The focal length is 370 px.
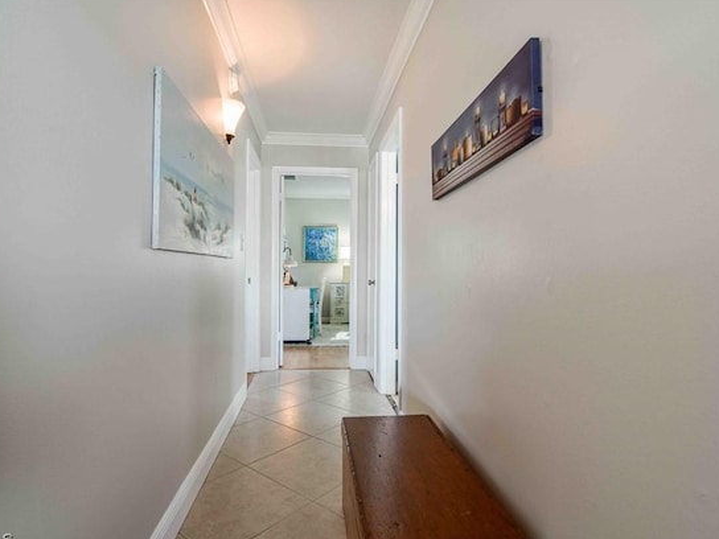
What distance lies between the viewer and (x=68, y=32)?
81 centimetres

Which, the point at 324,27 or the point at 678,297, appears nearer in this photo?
the point at 678,297

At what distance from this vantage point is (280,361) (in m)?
3.96

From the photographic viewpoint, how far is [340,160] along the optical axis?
3.91 metres

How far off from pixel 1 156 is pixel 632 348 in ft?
3.78

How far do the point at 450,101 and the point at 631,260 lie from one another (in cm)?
113

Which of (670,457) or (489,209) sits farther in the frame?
(489,209)

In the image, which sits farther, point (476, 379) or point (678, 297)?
point (476, 379)

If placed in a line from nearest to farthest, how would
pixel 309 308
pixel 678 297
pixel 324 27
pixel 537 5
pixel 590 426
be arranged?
pixel 678 297 → pixel 590 426 → pixel 537 5 → pixel 324 27 → pixel 309 308

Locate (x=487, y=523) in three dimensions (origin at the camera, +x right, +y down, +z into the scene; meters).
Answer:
(0.31, 0.62, 0.90)

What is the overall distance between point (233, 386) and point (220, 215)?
1.23 m

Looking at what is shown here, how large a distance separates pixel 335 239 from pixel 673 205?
6560 mm

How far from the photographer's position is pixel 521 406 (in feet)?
3.22

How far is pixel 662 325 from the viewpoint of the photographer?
59 centimetres

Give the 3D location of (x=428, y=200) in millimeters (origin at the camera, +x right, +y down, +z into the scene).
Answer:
(336, -339, 1826)

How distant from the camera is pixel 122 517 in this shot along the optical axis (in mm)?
1035

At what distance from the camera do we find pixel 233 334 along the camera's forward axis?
2.53 m

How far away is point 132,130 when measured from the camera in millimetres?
1122

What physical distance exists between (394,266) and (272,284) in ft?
4.50

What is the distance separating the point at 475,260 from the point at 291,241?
5.97 meters

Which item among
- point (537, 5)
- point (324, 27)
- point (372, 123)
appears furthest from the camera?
point (372, 123)

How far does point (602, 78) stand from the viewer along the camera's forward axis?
717 millimetres

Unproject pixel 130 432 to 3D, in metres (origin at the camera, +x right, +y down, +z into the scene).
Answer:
(-0.70, 0.50, 1.09)
